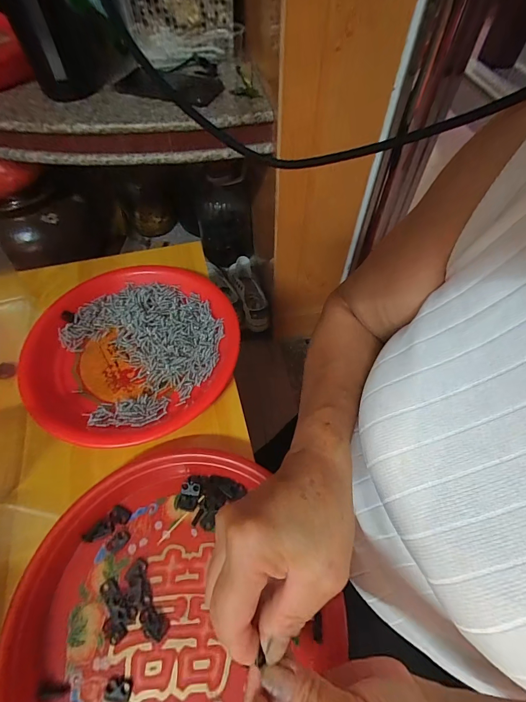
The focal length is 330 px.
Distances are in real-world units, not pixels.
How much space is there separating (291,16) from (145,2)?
25.6 centimetres

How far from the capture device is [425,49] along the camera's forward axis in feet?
1.52

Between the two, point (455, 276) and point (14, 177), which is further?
point (14, 177)

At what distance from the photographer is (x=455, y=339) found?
19.1 centimetres

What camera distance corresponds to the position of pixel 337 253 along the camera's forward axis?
0.80m

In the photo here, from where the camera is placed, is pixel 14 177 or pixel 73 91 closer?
pixel 73 91

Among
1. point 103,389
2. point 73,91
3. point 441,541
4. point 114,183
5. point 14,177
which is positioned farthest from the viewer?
point 114,183

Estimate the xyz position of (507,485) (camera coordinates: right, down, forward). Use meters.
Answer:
(0.122, 0.067, 0.167)

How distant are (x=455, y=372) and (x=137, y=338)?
0.32 metres

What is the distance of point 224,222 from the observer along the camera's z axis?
101.8 cm

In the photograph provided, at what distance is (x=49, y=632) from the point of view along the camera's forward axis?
252mm

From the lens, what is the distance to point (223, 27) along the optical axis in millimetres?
570

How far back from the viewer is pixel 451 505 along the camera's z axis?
0.18m

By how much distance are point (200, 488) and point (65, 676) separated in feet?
0.50

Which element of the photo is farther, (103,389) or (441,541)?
(103,389)

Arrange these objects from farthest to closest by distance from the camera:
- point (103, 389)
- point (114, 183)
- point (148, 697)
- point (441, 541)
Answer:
1. point (114, 183)
2. point (103, 389)
3. point (148, 697)
4. point (441, 541)

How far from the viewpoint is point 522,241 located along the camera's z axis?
0.539ft

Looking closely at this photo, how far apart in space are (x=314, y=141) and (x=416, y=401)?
1.837 feet

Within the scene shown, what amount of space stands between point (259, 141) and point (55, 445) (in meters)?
0.53

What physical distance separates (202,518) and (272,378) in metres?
0.59

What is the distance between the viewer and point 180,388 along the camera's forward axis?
0.36m

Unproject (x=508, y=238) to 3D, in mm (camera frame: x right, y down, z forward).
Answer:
(125, -57, 171)

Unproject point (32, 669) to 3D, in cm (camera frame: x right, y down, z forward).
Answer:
(-16.4, 22.7, 23.8)
